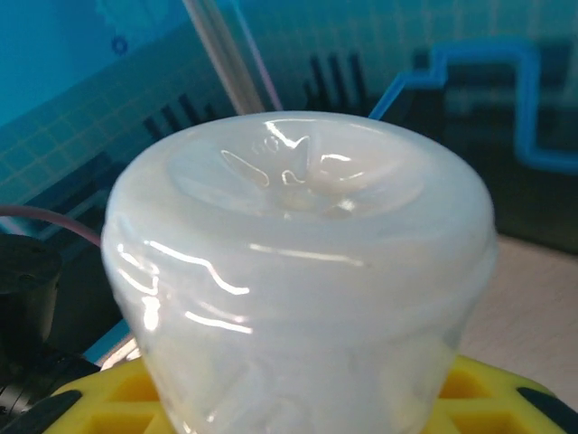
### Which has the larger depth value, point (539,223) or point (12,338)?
Point (539,223), by depth.

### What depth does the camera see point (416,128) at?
Depth: 53.3 centimeters.

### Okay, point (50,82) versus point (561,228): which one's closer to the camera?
Closer: point (561,228)

